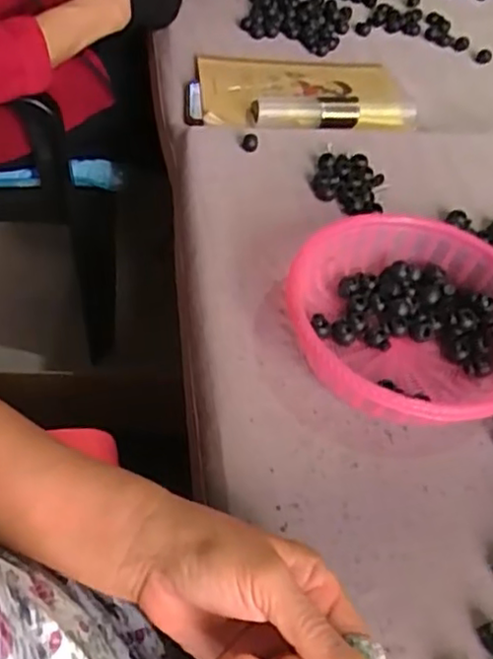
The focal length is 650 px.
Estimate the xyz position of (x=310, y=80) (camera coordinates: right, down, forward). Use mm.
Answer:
(63, -263, 729)

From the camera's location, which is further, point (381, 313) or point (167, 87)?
point (167, 87)

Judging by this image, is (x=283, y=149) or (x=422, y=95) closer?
(x=283, y=149)

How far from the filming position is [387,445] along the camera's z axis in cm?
43.3

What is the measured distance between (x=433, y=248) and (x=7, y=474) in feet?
1.148

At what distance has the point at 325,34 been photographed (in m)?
0.803

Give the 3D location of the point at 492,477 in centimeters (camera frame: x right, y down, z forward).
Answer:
(15.3, 9.6, 42.9)

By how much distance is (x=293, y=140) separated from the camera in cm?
62.9

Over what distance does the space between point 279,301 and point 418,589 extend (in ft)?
0.727

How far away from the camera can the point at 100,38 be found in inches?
29.45

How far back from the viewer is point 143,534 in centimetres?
30.4

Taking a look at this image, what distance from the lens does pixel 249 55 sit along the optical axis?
2.489 ft

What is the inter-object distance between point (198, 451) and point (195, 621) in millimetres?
138

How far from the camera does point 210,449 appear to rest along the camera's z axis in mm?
423

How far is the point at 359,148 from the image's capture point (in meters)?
0.617

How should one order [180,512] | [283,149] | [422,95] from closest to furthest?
[180,512] → [283,149] → [422,95]

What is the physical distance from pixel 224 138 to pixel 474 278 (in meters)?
0.259

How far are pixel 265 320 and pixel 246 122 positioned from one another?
0.821 feet

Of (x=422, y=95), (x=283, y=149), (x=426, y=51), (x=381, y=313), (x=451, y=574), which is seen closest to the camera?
(x=451, y=574)

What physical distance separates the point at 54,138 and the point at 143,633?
2.012ft

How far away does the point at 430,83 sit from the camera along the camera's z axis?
76.6 cm

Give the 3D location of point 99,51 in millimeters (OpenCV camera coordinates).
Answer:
(-175, -320, 763)

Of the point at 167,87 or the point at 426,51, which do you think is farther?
the point at 426,51
